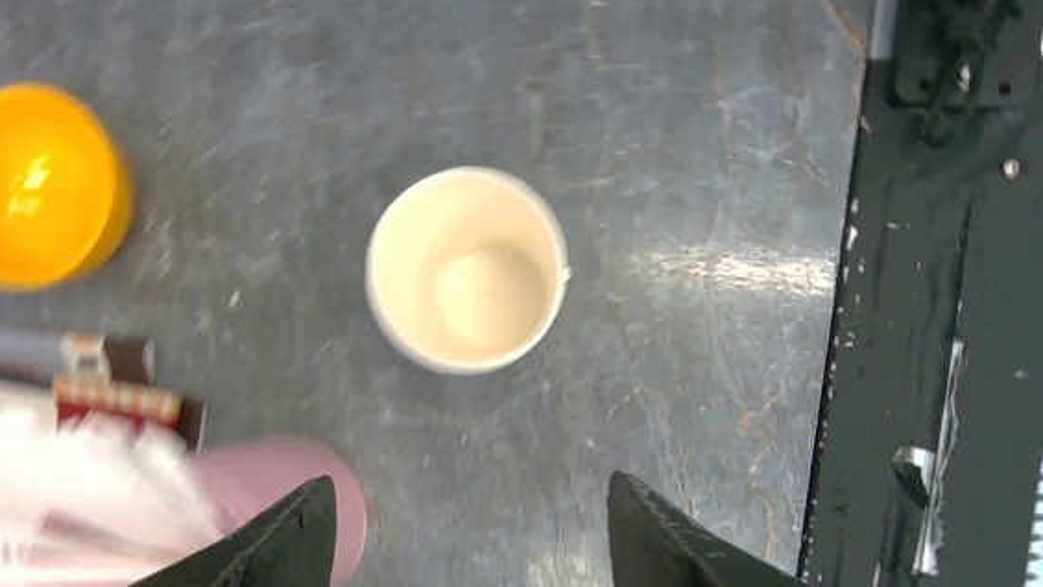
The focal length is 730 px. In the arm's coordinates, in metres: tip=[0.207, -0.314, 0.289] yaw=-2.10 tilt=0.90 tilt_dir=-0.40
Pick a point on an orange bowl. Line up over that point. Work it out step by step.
Orange bowl: at (30, 183)
Where the gripper would land: (554, 433)
Error right in the picture ≈ -0.313 m
Error up in the picture ≈ 0.153 m
Picture right, in the arm's axes = (cos(yaw), sin(yaw)) = (cos(-2.10), sin(-2.10)) = (-0.505, -0.863)
Picture up, in the arm's axes = (-sin(yaw), cos(yaw)) = (0.863, -0.505)
Move = error right · picture right + error up · picture up = -0.313 · (-0.505, -0.863) + 0.153 · (0.863, -0.505) = (0.290, 0.193) m
Goal = tip + move = (0.207, -0.314) + (0.290, 0.193) = (0.497, -0.121) m
Length of the move = √(0.290² + 0.193²) = 0.348 m
Lined up before the move (within 0.02 m)? 0.348 ≥ 0.02, so no
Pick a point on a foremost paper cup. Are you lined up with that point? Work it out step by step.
Foremost paper cup: at (469, 274)
Where the gripper would land: (554, 433)
Error right in the picture ≈ -0.047 m
Error up in the picture ≈ 0.093 m
Picture right, in the arm's axes = (cos(yaw), sin(yaw)) = (cos(-2.10), sin(-2.10)) = (-0.505, -0.863)
Picture up, in the arm's axes = (-sin(yaw), cos(yaw)) = (0.863, -0.505)
Move = error right · picture right + error up · picture up = -0.047 · (-0.505, -0.863) + 0.093 · (0.863, -0.505) = (0.104, -0.006) m
Goal = tip + move = (0.207, -0.314) + (0.104, -0.006) = (0.311, -0.320) m
Length of the move = √(0.104² + (-0.006)²) = 0.104 m
Lined up (within 0.02 m)? 0.104 ≥ 0.02, so no
